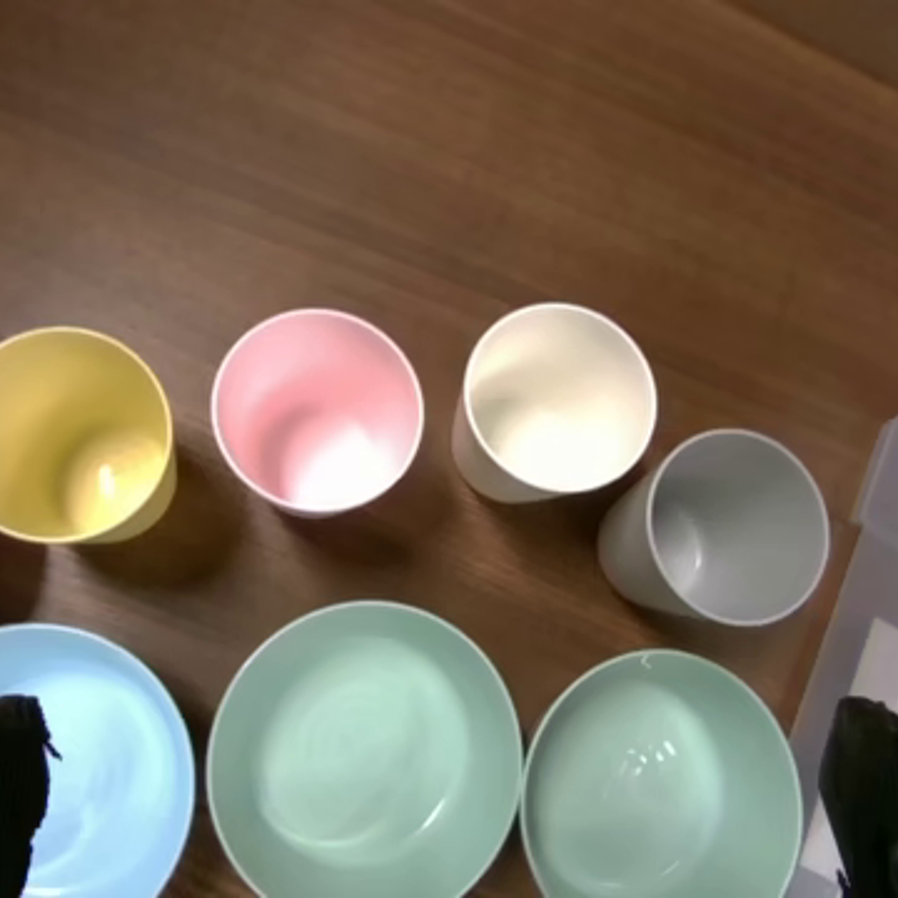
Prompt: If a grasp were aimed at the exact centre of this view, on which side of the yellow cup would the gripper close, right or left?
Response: Right.

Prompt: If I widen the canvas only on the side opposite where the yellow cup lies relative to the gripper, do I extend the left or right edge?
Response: Right.

